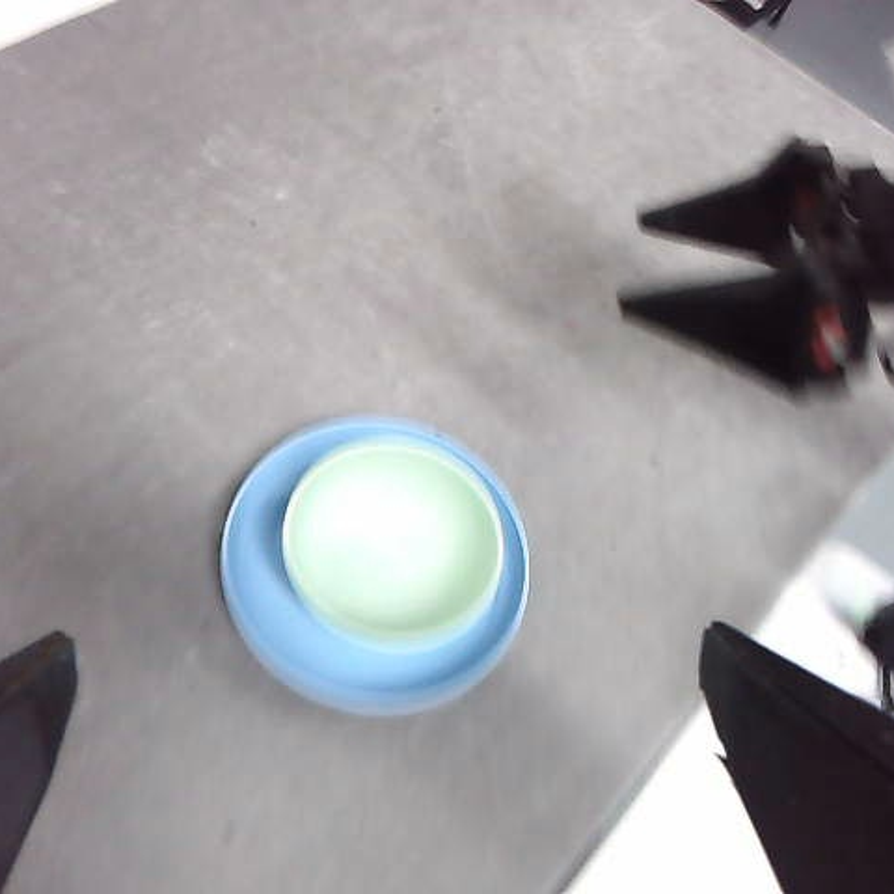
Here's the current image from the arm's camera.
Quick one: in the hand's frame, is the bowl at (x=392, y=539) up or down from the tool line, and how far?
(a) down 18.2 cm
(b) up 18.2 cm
(a)
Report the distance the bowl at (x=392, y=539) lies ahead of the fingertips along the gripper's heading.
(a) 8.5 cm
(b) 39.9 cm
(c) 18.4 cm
(b)
